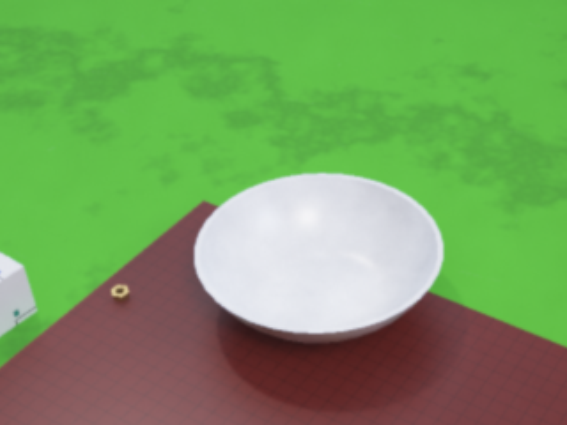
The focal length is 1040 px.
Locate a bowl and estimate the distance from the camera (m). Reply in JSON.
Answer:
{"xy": [319, 255], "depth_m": 0.687}

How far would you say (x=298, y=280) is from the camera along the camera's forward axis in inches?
26.34

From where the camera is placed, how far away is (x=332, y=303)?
650mm

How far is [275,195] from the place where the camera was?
69.3 centimetres

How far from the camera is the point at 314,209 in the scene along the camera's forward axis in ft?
2.288

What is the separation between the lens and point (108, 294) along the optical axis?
67.4 centimetres

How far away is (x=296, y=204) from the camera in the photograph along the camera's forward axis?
697 mm

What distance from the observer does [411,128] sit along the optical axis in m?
0.810

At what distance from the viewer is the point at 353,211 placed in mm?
693
